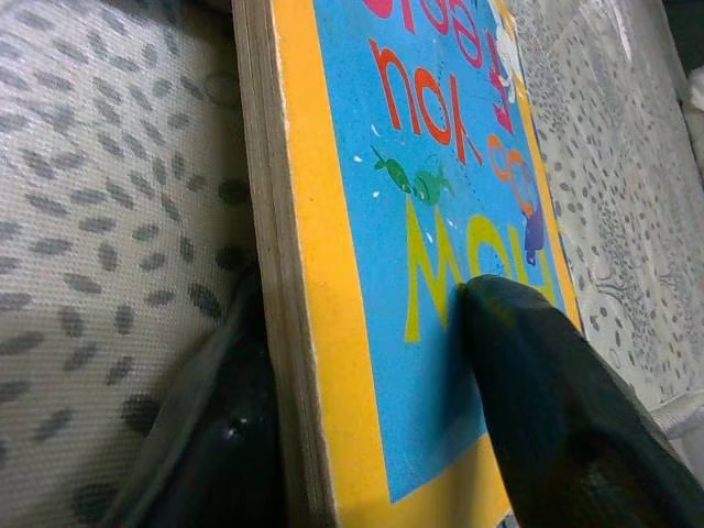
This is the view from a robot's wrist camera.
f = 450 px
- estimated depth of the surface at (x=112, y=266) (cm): 7.6
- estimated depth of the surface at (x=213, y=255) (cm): 9.2
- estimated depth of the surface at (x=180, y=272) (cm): 8.7
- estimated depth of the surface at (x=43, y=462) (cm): 6.4
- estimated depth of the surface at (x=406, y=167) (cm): 10.1
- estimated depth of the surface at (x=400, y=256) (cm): 8.9
